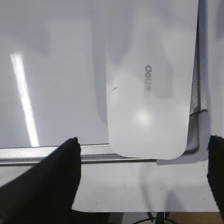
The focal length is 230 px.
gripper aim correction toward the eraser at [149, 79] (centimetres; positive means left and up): [-0.6, 2.0]
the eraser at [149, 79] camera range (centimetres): 16.8
